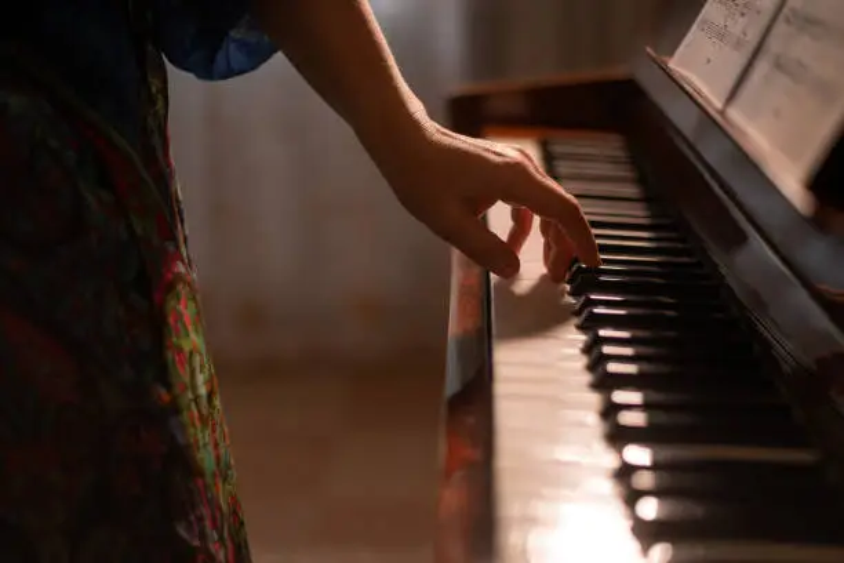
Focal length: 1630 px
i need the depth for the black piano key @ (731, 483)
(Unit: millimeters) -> 673 millimeters
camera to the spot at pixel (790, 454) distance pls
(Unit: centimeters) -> 70.3 centimeters
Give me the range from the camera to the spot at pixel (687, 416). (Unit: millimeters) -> 728 millimeters
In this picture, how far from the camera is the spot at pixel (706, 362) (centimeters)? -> 78.8 centimeters
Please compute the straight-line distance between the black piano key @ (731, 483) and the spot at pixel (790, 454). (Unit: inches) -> 1.8 inches
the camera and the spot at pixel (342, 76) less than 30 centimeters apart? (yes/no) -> no
